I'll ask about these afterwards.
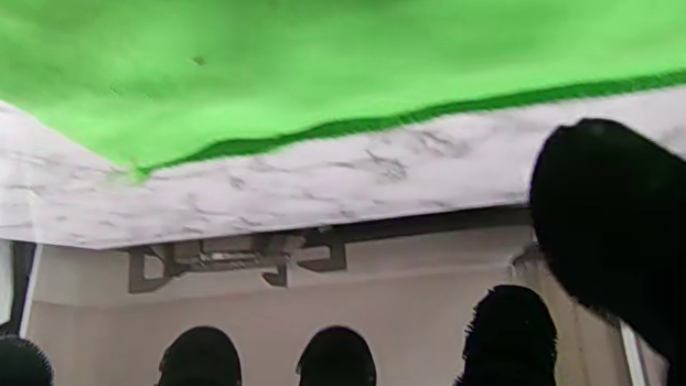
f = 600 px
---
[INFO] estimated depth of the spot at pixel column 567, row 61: 19.2 cm.
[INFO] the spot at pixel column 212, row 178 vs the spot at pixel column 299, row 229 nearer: The spot at pixel column 212, row 178.
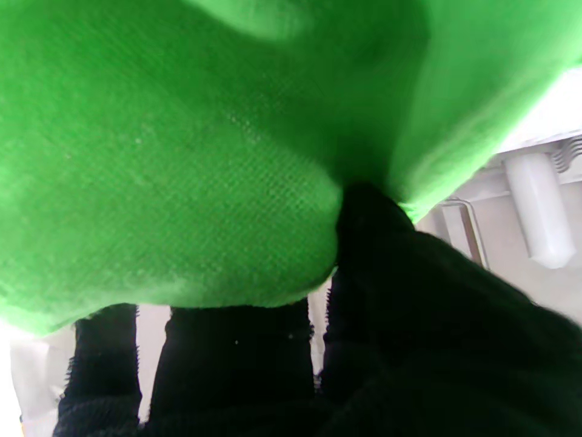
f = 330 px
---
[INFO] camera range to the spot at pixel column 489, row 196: 50.9 cm.
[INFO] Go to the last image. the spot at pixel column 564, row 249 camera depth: 48.7 cm.
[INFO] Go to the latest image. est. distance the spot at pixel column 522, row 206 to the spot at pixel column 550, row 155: 8.3 cm.
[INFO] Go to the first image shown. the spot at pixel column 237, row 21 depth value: 14.1 cm.
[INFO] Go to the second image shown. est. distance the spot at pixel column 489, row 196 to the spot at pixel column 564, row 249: 11.9 cm.
